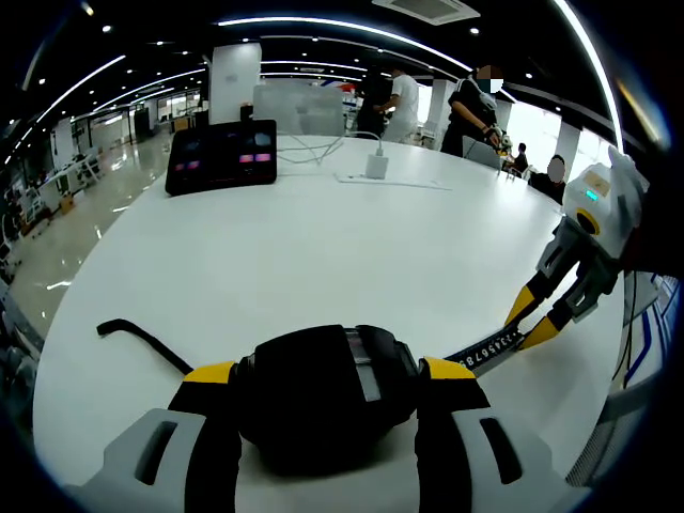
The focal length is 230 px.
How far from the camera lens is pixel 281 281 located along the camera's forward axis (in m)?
0.214

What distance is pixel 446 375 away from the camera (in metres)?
0.086

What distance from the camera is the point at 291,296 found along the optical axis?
201mm

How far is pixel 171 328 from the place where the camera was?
0.151m

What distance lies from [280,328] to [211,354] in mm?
61

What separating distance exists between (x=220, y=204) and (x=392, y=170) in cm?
44.1

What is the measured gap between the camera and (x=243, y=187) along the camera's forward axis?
15.10 inches

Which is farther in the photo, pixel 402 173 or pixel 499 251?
pixel 402 173

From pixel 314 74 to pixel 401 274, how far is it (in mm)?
6880

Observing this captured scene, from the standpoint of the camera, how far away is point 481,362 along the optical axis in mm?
142

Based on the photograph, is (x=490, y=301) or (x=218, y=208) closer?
(x=490, y=301)

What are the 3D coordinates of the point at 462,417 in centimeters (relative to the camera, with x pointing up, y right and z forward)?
(-5.5, 4.4, 5.6)

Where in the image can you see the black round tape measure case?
(321, 398)

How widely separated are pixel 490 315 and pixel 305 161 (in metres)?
0.529

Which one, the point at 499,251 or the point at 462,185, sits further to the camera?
the point at 462,185

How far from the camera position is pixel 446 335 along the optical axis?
0.602ft

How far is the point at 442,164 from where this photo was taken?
0.804m

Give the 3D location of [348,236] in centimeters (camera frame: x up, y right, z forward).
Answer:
(3.0, 1.6, 28.7)
